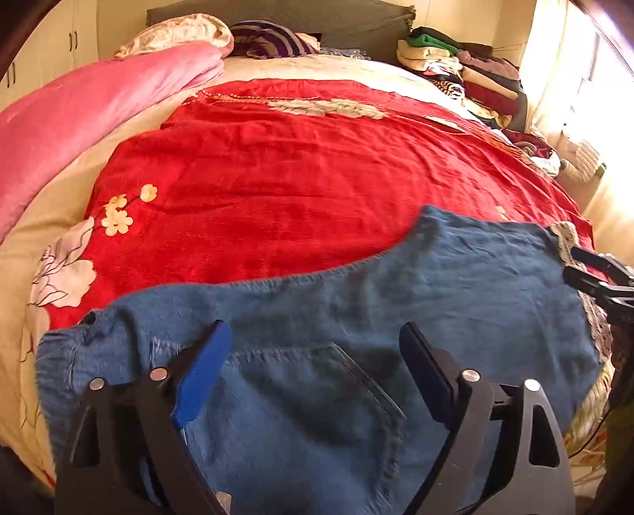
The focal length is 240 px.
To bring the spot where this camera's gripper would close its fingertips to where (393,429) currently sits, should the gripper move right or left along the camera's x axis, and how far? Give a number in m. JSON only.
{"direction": "right", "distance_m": 0.038}

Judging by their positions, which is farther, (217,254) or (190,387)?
(217,254)

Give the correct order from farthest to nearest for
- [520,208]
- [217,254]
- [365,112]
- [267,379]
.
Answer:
[365,112], [520,208], [217,254], [267,379]

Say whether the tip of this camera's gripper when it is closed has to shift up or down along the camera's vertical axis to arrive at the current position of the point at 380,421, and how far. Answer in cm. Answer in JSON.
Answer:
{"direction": "down", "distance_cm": 4.0}

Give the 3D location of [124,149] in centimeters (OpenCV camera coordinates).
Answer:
(-21.3, -12.6, 19.0)

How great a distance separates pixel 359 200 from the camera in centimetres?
20.1

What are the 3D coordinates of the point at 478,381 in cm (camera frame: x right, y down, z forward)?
(5.5, 4.0, 6.1)

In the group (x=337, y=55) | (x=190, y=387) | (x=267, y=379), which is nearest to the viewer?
(x=190, y=387)

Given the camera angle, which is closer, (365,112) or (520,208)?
(520,208)

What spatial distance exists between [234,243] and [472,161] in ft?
1.279

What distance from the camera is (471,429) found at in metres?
0.043

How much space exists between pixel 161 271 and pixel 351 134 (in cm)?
26.2

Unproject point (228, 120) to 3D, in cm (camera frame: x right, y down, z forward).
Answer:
(-11.4, -18.7, 27.1)

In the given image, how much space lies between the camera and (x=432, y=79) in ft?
3.638

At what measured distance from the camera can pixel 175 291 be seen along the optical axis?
0.106 m

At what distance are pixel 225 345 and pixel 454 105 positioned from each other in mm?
1022

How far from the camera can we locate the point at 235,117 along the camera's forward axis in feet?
0.898

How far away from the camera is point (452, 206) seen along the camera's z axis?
0.221 meters

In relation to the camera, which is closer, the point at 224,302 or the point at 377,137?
the point at 224,302

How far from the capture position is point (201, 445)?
7.4 cm

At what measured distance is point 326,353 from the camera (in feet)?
0.361

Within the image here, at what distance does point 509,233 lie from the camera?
19.4 centimetres

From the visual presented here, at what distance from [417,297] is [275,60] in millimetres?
1289

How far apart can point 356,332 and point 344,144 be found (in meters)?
0.217

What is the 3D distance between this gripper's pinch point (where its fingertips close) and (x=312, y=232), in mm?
71

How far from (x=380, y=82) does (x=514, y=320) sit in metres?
0.882

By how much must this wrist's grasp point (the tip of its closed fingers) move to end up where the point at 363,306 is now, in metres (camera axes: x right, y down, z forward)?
(0.026, -0.011, -0.002)
